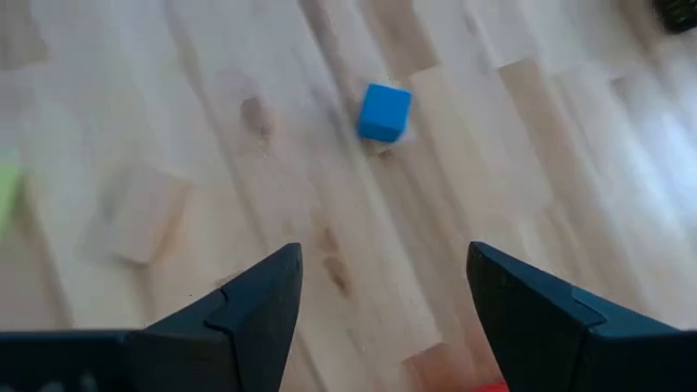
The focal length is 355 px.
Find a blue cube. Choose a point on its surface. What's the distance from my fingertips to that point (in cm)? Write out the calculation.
Where the fingertips would meet: at (390, 257), depth ≈ 10.9 cm
Blue cube: at (383, 112), depth ≈ 24.3 cm
Ahead = object depth - fingertip depth = 24.3 - 10.9 = 13.4 cm
Right of the fingertips ≈ 0.9 cm
Down from the fingertips ≈ -7.6 cm
Straight-line distance = sqrt(ahead^2 + right^2 + down^2) = sqrt(13.4^2 + 0.9^2 + (-7.6)^2) = 15.4 cm
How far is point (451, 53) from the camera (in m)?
0.289
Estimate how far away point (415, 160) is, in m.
0.272
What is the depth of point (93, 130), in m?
0.246
